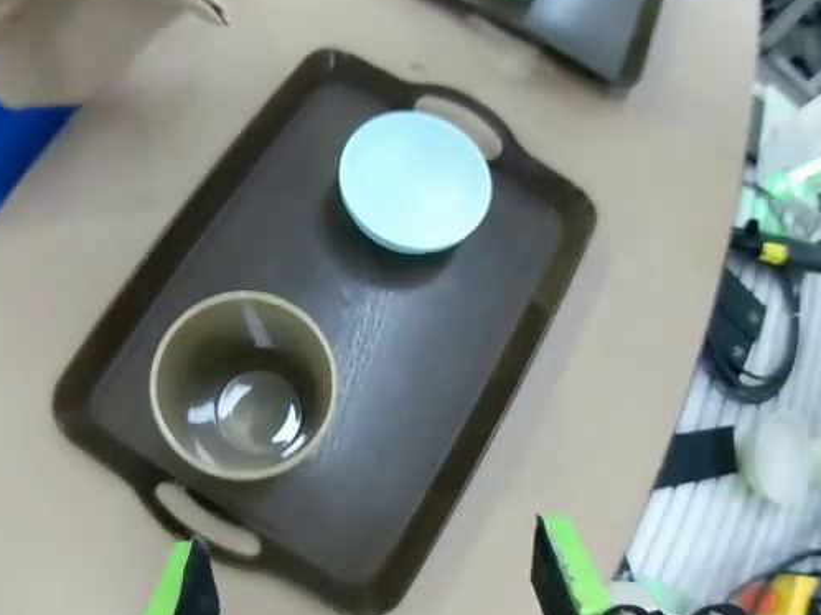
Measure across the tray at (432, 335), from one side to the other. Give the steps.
Physical span ≈ 28.4 cm
Edges: (168, 227), (500, 417)
Span in the image = sqrt((500 - 168)^2 + (417 - 227)^2) = 383 px
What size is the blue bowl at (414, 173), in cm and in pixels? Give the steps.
Physical span ≈ 11.3 cm
Edges: (340, 182), (490, 182)
Span in the image = 490 - 340 = 150 px
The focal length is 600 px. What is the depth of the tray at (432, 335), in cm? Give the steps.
Distance = focal length * physical span / span in the image = 600 * 28.4 / 383 = 44.5 cm
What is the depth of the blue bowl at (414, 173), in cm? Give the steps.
Distance = focal length * physical span / span in the image = 600 * 11.3 / 150 = 45.2 cm
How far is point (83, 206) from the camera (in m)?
0.46
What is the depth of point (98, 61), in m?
0.37
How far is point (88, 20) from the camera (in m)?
0.33
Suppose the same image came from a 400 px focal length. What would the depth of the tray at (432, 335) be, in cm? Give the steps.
Distance = focal length * physical span / span in the image = 400 * 28.4 / 383 = 29.7 cm
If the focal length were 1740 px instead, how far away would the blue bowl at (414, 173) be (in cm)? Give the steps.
Distance = focal length * physical span / span in the image = 1740 * 11.3 / 150 = 131.1 cm
